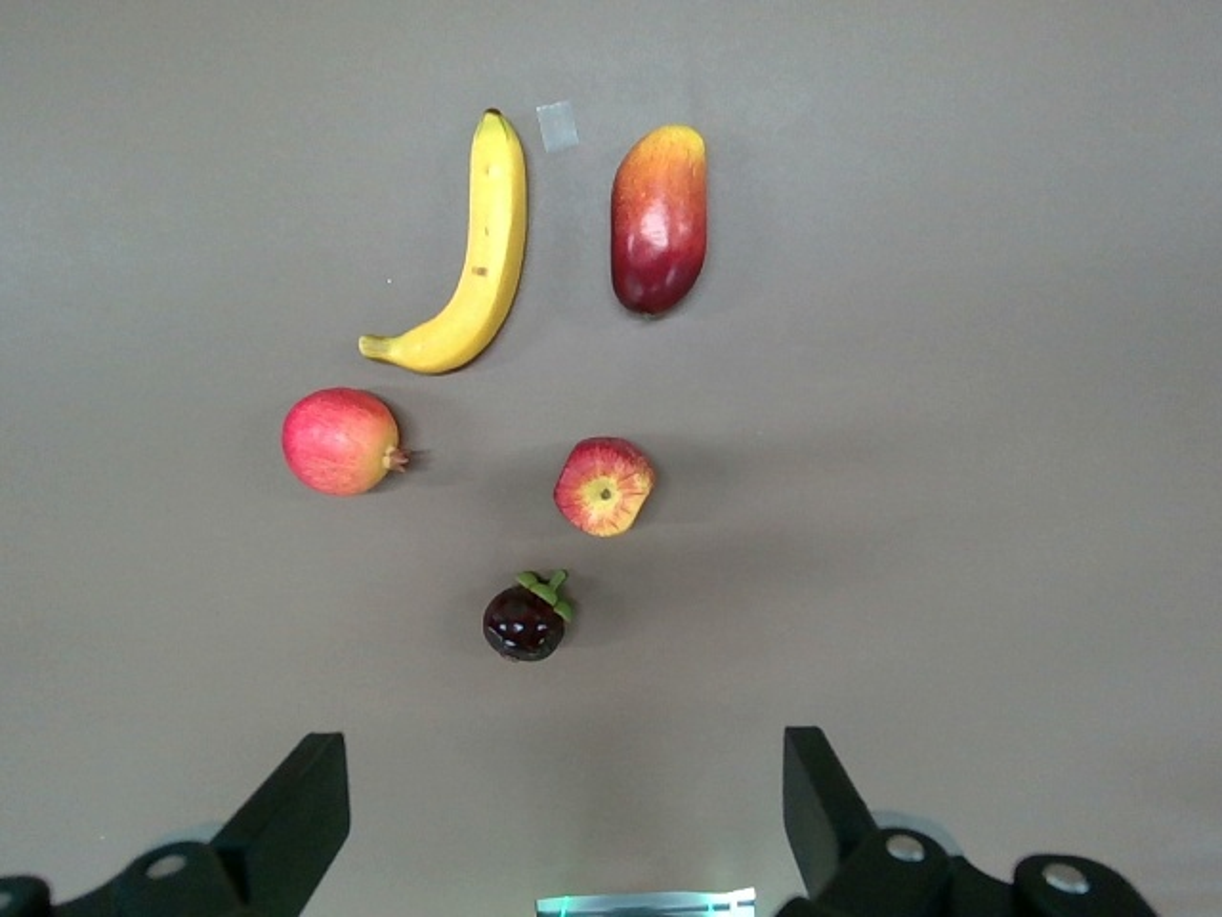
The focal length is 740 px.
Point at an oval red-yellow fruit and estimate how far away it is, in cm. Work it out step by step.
Pixel: (659, 191)
Endpoints: (658, 128), (658, 314)
Size in the image = 314 - 128 = 186 px
Physical size: about 11.6 cm
Depth = focal length * physical size / size in the image = 740 * 11.6 / 186 = 46.2 cm
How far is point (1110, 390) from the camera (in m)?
0.534
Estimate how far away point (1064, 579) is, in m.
0.569
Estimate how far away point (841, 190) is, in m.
0.511
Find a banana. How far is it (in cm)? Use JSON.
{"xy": [455, 335], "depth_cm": 51.0}
